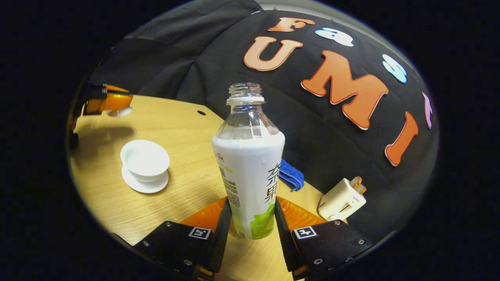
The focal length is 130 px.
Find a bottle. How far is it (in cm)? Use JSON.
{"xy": [250, 164], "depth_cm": 8.1}
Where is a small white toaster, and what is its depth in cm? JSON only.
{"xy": [343, 199], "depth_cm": 29.2}
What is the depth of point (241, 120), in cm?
9.0
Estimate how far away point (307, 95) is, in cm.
47.5
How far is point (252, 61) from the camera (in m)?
0.539
